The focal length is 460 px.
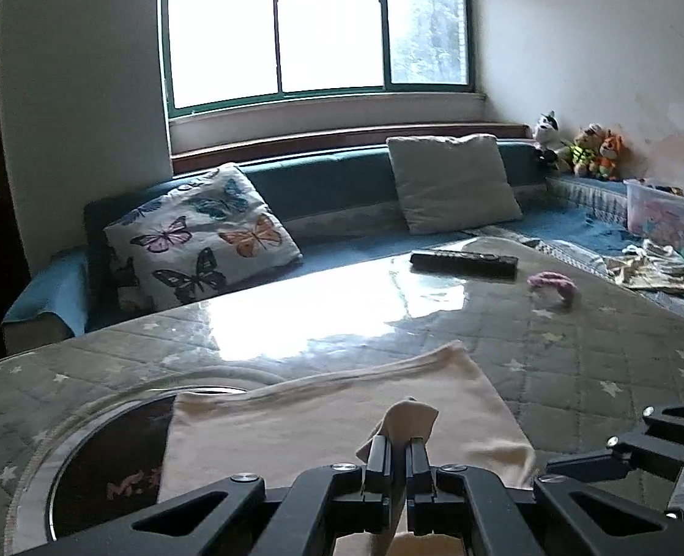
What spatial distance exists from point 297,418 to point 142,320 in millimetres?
350

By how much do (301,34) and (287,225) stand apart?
1421mm

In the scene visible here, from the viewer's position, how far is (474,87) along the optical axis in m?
2.995

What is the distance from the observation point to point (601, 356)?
16.26 inches

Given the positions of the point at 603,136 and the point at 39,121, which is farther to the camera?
the point at 603,136

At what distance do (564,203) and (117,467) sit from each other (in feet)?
7.783

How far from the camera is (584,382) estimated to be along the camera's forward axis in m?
0.374

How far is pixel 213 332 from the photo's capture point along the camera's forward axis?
0.555 m

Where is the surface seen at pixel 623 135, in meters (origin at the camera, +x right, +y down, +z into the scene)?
(1.390, -0.779, 1.928)

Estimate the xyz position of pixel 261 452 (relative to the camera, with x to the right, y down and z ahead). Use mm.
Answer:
(-67, 136, 341)

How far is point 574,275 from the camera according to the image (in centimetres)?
61.6

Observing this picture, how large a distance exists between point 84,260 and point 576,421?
5.739 feet

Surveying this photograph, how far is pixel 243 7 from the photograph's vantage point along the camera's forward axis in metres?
2.389

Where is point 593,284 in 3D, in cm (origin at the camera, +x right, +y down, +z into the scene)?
(35.8, 0.1, 58.4)

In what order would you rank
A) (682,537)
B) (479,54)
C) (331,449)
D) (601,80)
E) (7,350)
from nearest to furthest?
(682,537) → (331,449) → (7,350) → (601,80) → (479,54)

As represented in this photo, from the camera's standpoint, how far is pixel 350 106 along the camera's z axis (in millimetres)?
2678

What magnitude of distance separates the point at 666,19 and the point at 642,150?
0.709m

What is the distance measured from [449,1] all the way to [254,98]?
153.2cm

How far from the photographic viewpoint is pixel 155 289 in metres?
1.450

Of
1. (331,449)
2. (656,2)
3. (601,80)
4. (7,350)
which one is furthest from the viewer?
(601,80)

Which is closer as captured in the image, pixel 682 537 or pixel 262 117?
pixel 682 537

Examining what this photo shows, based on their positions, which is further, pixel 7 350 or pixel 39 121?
pixel 39 121

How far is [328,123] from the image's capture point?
2.662m
